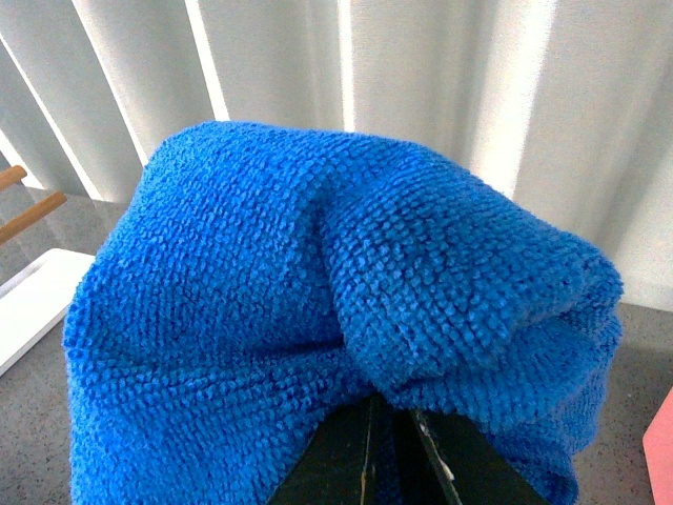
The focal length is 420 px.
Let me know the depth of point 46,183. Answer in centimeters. 68.5
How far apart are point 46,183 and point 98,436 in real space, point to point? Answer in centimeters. 75.6
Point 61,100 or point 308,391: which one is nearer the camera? point 308,391
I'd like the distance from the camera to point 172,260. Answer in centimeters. 8.2
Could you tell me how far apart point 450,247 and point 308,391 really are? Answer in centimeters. 3.7
